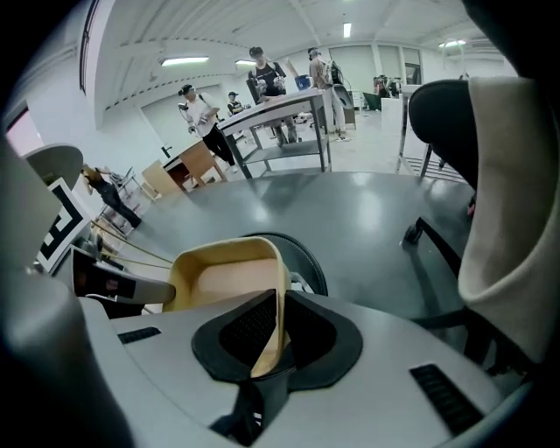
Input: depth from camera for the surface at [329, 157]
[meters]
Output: Its depth is about 0.967 meters.
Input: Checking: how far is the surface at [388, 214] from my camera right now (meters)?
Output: It's roughly 0.476 meters from the lens.
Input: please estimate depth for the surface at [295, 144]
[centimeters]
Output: Roughly 94.3 centimeters from the viewpoint.
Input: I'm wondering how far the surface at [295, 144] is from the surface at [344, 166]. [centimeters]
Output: Around 74.1 centimeters, point to point.
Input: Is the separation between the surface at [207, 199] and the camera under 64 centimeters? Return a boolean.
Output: False
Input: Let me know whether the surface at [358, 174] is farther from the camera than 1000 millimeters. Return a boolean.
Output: False
